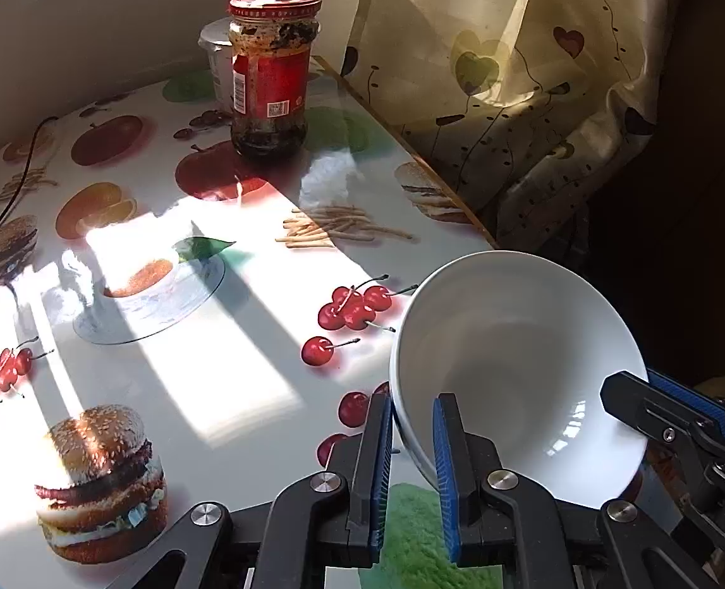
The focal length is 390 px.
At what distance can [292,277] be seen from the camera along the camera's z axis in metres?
0.244

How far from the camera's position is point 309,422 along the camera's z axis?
7.62 inches

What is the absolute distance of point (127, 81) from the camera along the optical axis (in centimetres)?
36.3

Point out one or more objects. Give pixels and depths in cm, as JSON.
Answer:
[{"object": "desk", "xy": [171, 364], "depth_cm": 19.9}, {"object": "white bowl", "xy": [516, 371], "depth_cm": 17.0}]

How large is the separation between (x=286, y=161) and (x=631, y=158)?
0.429 metres

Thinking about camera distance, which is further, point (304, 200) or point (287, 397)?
point (304, 200)

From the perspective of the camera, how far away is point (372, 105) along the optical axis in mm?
434

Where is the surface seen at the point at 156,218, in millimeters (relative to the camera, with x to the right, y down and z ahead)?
(-155, -56, 257)

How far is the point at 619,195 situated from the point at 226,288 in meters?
0.840

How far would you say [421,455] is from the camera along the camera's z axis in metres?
0.111

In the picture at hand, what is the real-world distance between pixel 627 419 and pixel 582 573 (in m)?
0.088

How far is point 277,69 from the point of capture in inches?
9.37

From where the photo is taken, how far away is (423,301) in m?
0.142

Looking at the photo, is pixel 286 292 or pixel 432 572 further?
pixel 286 292

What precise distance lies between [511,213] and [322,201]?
0.282 m

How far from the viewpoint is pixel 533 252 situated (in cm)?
50.0

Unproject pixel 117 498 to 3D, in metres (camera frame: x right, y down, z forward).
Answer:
(-0.132, 0.103, 0.152)

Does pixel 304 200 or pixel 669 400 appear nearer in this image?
pixel 669 400
